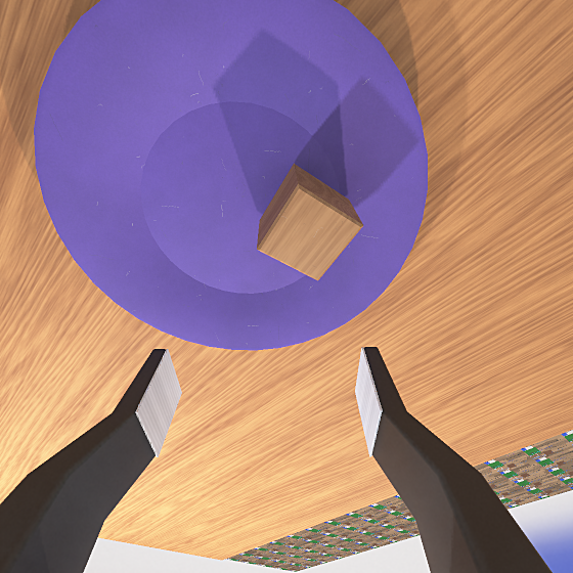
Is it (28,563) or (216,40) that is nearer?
(28,563)

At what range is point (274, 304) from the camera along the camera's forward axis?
0.744ft

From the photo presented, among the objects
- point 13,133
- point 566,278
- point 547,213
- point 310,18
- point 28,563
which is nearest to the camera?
point 28,563

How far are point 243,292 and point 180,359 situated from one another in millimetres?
102

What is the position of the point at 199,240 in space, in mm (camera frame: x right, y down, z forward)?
(-58, -30, 197)

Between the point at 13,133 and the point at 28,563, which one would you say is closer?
the point at 28,563

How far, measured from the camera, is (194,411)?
1.058ft

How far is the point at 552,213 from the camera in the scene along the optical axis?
19.8 centimetres

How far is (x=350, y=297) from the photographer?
0.707 ft

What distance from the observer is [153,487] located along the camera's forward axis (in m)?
0.434

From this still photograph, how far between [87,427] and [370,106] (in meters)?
0.408

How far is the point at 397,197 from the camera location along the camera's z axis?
0.568 ft

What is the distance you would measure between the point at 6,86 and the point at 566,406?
55.4cm

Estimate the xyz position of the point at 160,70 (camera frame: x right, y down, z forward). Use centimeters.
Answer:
(-5.9, -10.0, 13.8)

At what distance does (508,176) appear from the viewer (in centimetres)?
18.3

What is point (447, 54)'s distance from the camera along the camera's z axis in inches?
5.77

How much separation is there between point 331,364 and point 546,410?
10.88 inches
